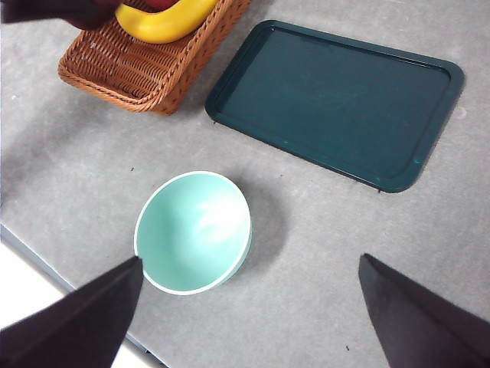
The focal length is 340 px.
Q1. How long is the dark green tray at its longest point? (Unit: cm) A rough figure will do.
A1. 27 cm.

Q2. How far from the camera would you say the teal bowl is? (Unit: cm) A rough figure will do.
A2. 39 cm.

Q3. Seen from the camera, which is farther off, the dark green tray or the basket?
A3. The basket.

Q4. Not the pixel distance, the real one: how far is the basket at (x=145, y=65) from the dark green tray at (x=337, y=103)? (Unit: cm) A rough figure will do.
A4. 28 cm.

